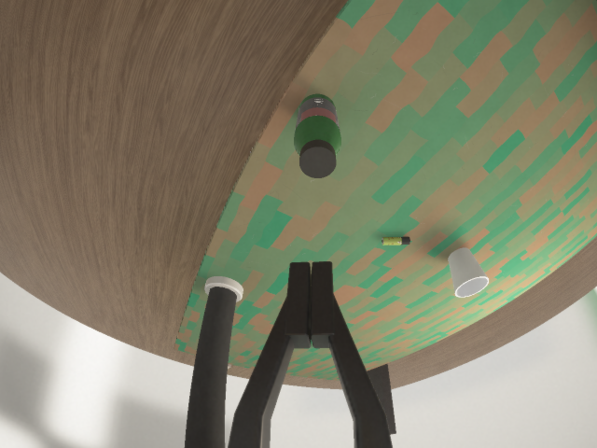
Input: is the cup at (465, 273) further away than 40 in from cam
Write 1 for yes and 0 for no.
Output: 0
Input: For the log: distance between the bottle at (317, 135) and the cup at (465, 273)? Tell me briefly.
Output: approx 15.7 in
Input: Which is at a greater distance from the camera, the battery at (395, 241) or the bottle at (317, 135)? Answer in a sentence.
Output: The battery lies farther out.
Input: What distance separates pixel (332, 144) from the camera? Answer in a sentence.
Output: I'd estimate 8.4 in.
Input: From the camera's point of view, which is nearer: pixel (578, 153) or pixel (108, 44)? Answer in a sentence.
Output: Pixel (578, 153) is in front.
